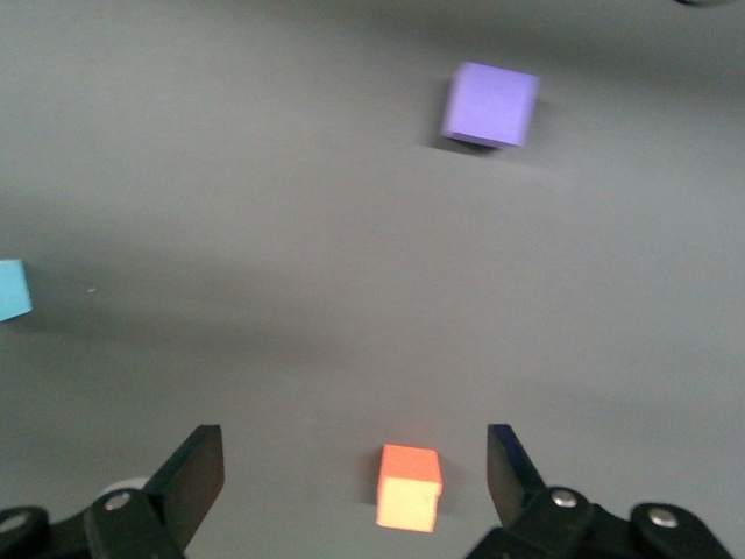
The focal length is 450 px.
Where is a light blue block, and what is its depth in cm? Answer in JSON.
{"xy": [14, 290], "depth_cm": 48.3}
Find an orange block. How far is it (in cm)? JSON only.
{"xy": [410, 482], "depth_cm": 47.5}
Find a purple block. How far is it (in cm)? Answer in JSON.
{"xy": [492, 99], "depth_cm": 39.2}
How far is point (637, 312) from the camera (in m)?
0.490
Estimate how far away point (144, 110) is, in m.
0.453
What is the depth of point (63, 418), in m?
0.531
